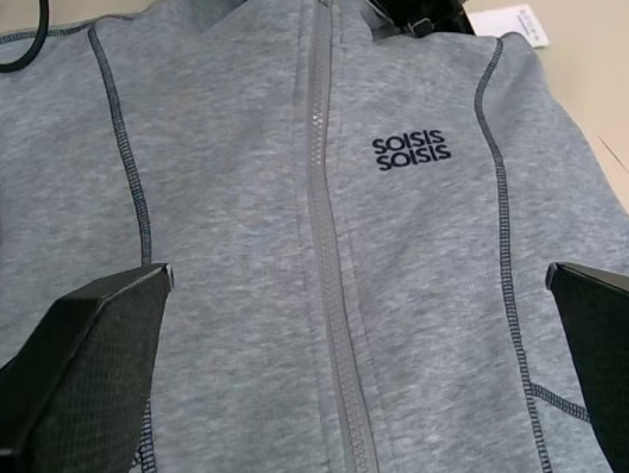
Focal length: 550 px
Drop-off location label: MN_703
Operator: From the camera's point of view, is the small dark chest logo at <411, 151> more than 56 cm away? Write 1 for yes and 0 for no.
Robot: 0
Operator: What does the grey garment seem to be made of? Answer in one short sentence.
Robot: It seems to be made of soft knitted fabric, like sweatshirt material.
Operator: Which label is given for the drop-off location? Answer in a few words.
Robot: MN_703
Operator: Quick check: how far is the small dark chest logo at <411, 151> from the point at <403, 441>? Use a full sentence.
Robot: Going straight from the small dark chest logo at <411, 151> to the point at <403, 441> covers 15.5 cm.
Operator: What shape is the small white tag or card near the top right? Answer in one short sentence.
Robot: It looks roughly rectangular.
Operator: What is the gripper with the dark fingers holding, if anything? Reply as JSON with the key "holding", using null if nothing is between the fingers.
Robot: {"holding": null}
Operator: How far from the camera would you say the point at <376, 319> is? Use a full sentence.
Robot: The picture puts the point at <376, 319> at a depth of 24.9 cm.
